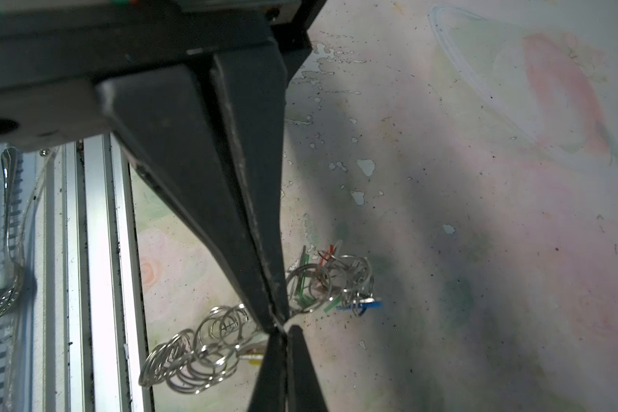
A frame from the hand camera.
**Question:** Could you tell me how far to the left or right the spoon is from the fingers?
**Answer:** 0.239 m to the left

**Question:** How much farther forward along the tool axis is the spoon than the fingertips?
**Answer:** 0.107 m

